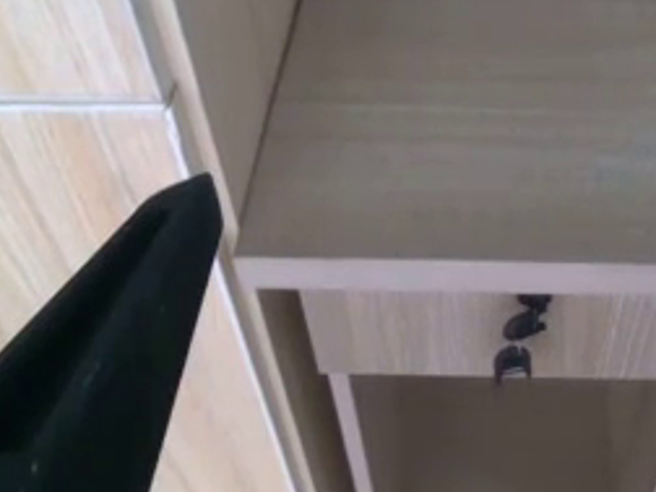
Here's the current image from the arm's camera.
[request] At what distance from the camera does the point at 235,68 appear?
[reply] 503 millimeters
[request] closer one? the point at 136,443 / the point at 334,79
[reply] the point at 136,443
[request] Which has the lower depth value, the point at 95,199 or the point at 324,378?
[reply] the point at 95,199
[request] What depth would a depth sensor at the camera report for the point at 339,490?
[reply] 865 millimeters
[request] how far between the point at 324,378 and the point at 334,79
[reply] 275 millimeters
[request] What depth does the camera see the point at 352,82 at?
[reply] 594 millimeters
